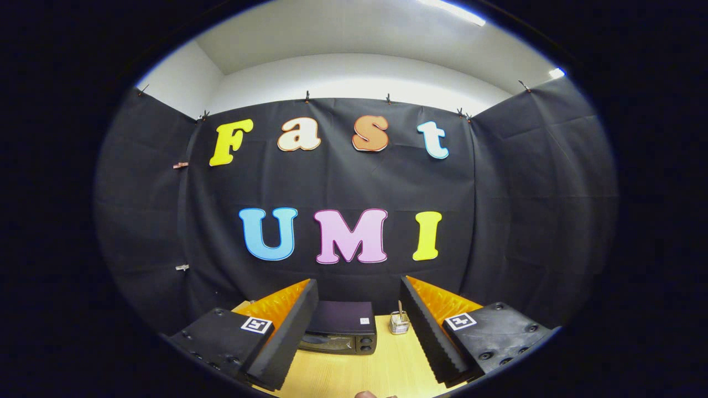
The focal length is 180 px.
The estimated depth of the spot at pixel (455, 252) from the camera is 88 cm.
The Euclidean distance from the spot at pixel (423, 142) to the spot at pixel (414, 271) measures 81 cm.
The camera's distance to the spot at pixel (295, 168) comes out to 83 cm.
